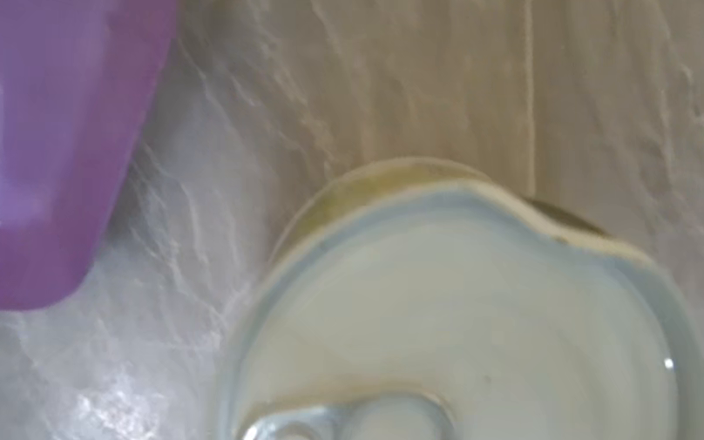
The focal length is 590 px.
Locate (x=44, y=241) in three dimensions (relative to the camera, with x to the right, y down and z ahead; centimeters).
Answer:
(-6.8, 0.5, 12.9)

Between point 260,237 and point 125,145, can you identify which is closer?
point 125,145

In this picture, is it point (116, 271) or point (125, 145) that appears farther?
point (116, 271)

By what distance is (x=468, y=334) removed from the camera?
8.2cm

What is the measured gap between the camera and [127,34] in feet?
0.378

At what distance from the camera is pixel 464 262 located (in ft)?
0.260

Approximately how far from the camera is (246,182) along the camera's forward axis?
139 millimetres

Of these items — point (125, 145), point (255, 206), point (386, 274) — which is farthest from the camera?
point (255, 206)

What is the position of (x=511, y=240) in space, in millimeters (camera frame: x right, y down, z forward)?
(21, 3, 79)

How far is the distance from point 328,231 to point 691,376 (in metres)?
0.055

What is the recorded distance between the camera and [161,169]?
13.9 cm

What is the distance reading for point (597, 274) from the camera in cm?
8.0

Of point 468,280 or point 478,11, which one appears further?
point 478,11

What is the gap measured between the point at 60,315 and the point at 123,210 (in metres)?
0.030

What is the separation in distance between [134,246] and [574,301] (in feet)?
0.336

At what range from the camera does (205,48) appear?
136 millimetres

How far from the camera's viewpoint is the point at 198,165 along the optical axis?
139 mm

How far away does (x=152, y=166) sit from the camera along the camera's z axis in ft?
0.455

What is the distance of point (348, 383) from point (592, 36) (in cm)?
9.7

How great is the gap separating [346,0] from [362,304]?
0.252 feet

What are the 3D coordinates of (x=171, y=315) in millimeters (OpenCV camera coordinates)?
(-45, 23, 143)

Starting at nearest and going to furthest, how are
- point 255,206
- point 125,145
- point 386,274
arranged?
point 386,274, point 125,145, point 255,206

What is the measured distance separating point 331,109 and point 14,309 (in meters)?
0.085
